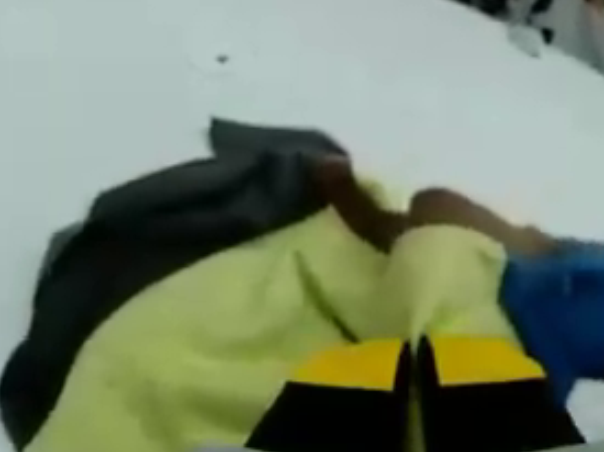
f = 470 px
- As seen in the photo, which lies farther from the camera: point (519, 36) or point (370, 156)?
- Point (519, 36)
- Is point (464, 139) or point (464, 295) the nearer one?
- Point (464, 295)
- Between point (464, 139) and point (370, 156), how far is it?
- About 13.2 cm
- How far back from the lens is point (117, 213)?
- About 18.8 cm
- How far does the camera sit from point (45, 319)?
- About 15.2 cm
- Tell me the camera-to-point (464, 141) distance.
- About 39.7 cm
